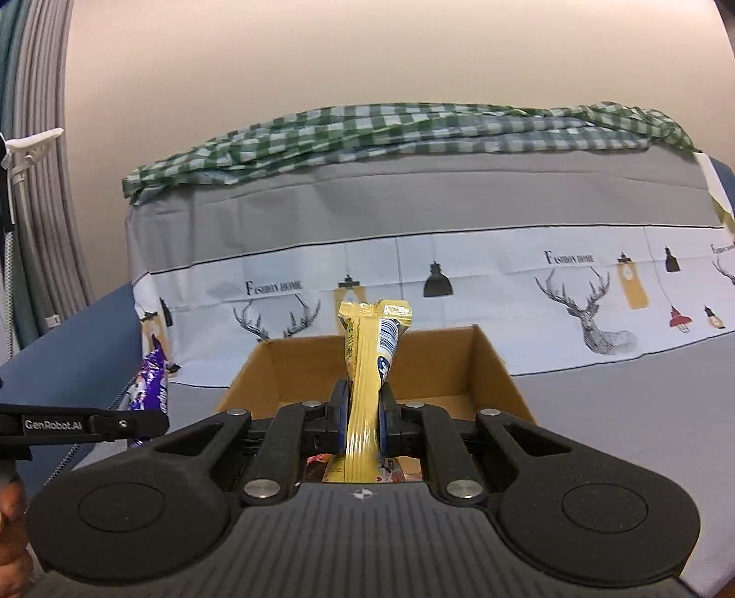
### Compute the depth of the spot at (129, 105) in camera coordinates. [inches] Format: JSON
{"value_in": 27.9}

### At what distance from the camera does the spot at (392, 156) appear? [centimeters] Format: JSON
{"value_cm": 63.7}

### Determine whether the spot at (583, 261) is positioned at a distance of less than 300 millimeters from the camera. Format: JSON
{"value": false}

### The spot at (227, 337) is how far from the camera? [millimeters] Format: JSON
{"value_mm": 669}

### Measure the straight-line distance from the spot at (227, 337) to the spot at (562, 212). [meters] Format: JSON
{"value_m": 0.755}

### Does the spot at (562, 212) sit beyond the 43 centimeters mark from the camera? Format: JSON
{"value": true}

